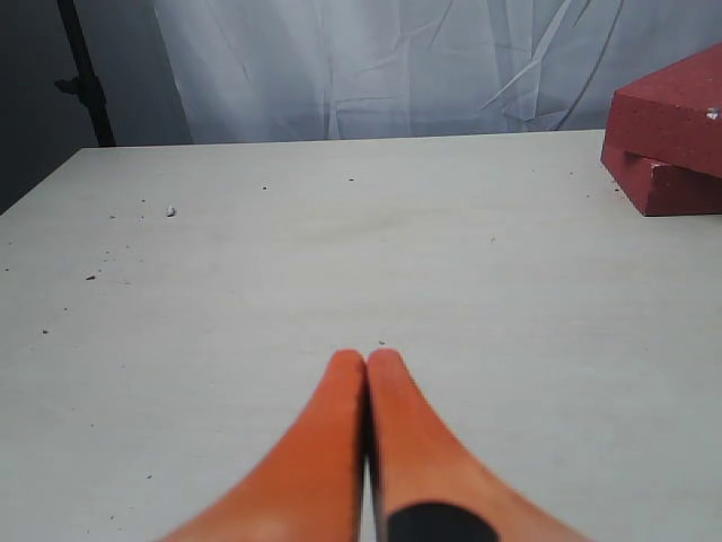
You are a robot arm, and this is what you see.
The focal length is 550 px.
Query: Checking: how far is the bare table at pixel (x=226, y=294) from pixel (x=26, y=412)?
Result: About 149 millimeters, straight-line.
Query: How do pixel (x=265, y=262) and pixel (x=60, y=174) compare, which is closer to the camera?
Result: Pixel (x=265, y=262) is closest.
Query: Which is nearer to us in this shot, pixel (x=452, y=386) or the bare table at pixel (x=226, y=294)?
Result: The nearer one is pixel (x=452, y=386).
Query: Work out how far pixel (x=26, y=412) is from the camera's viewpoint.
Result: 347 millimeters.
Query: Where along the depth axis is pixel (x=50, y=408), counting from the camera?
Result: 348 millimeters, roughly.
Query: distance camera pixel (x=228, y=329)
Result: Estimated at 399 millimeters.
